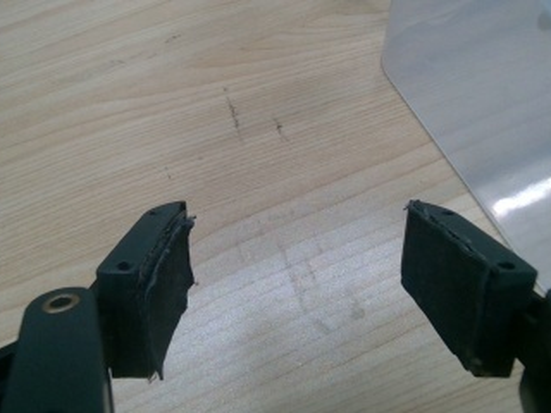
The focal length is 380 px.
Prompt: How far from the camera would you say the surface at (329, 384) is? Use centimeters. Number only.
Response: 15.1

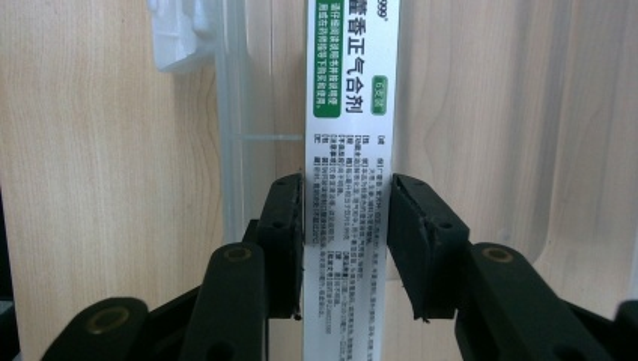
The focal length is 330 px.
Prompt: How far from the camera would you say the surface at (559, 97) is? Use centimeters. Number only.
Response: 19.8

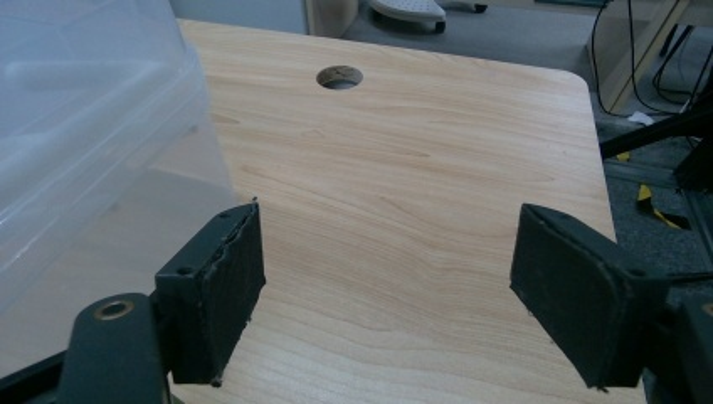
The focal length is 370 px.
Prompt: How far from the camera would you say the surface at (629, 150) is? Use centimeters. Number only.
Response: 106.9

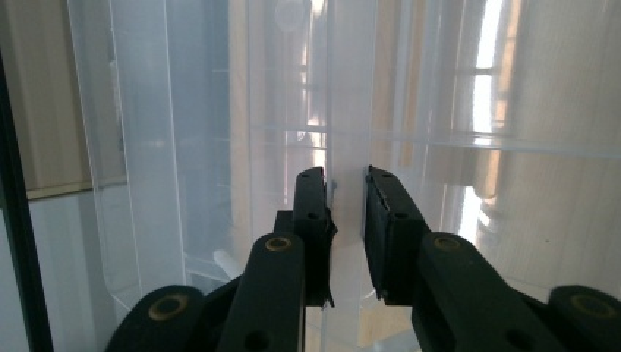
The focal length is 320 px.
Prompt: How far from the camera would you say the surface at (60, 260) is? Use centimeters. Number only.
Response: 106.2

